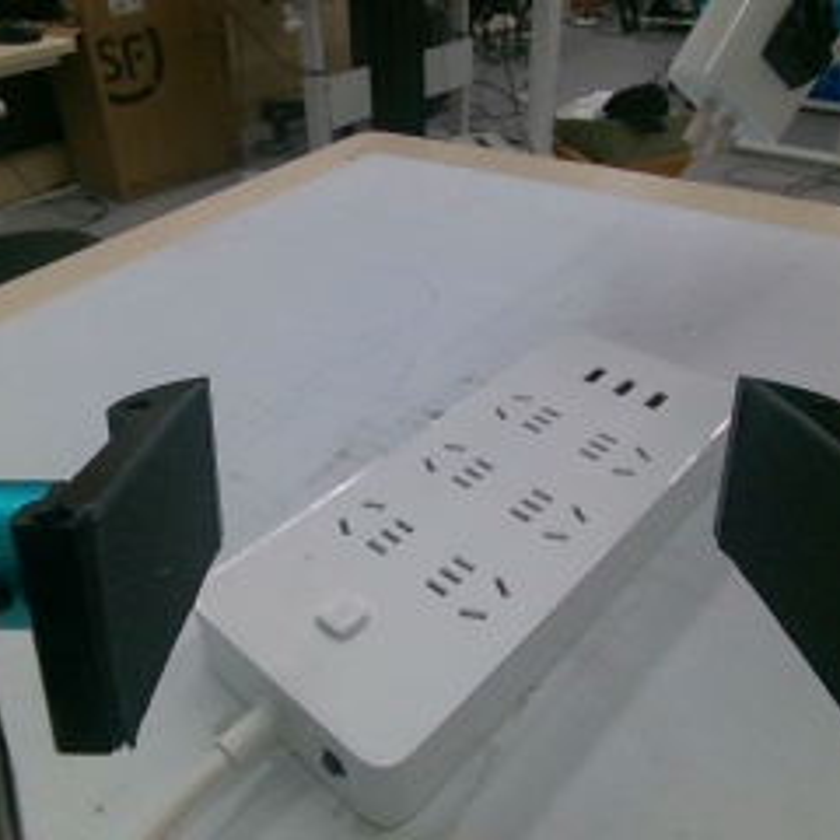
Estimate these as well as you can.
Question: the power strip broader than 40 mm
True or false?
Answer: true

